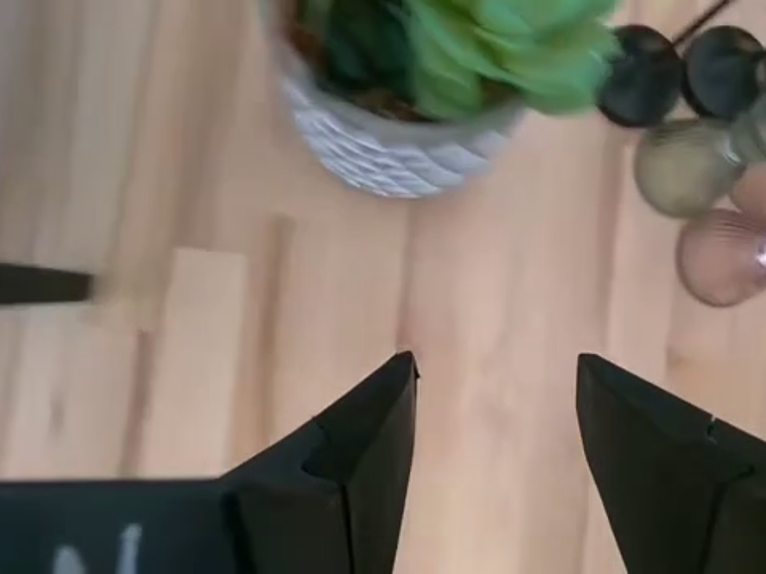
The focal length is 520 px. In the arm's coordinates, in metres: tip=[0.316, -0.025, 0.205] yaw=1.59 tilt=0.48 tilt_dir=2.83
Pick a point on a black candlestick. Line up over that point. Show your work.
Black candlestick: pixel (726, 56)
Going straight down, the gripper lands at: (413, 357)
Offset right in the picture ≈ 0.213 m
Offset up in the picture ≈ 0.206 m
Picture right, in the arm's axes = (cos(yaw), sin(yaw)) = (cos(1.59), sin(1.59)) = (-0.019, 1.000)
Picture up, in the arm's axes = (-sin(yaw), cos(yaw)) = (-1.000, -0.019)
Move = offset right × picture right + offset up × picture up = 0.213 × (-0.019, 1.000) + 0.206 × (-1.000, -0.019) = (-0.210, 0.209) m
Goal = tip + move = (0.316, -0.025) + (-0.210, 0.209) = (0.106, 0.184) m
Distance to move = √((-0.210)² + 0.209²) = 0.296 m
Lined up before moving (within 0.02 m)? 0.296 ≥ 0.02, so no
